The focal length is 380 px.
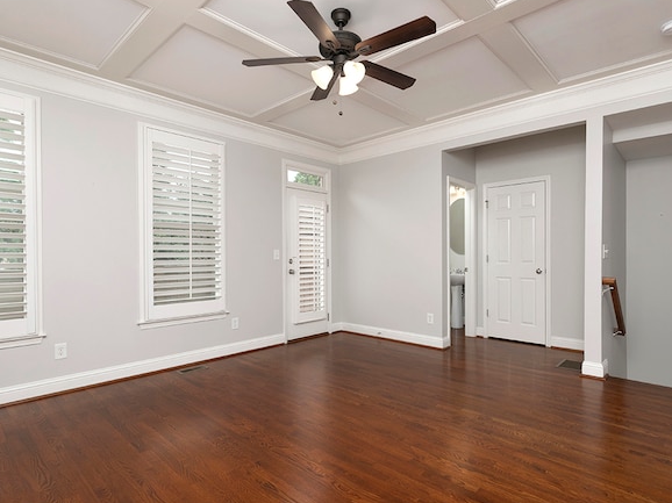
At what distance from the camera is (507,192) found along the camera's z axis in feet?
17.1

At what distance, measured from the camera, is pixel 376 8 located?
254 cm

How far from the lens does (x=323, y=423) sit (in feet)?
8.91

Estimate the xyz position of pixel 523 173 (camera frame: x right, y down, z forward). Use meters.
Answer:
(2.48, -1.03, 5.08)

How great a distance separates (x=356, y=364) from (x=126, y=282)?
250 centimetres

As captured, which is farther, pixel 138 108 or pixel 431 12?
pixel 138 108

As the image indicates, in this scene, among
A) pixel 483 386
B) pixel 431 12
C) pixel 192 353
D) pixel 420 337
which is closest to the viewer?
pixel 431 12

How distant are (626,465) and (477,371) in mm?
1776

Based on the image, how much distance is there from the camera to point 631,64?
3272 mm

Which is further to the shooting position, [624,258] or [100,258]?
[624,258]

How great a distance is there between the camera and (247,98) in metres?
3.98

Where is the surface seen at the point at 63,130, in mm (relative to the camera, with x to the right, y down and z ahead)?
(-2382, -1055, 3356)

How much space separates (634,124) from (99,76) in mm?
5121

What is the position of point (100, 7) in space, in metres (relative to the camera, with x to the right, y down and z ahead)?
(-1.55, -1.60, 2.53)

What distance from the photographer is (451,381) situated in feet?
11.8

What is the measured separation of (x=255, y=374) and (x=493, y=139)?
366 cm

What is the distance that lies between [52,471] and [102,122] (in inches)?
115

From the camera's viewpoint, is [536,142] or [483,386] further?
[536,142]

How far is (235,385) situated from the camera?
3537mm

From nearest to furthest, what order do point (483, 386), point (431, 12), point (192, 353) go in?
point (431, 12)
point (483, 386)
point (192, 353)

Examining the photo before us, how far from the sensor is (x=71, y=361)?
11.1 ft

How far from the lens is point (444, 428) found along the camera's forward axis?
2626mm

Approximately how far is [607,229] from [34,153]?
5.24 metres
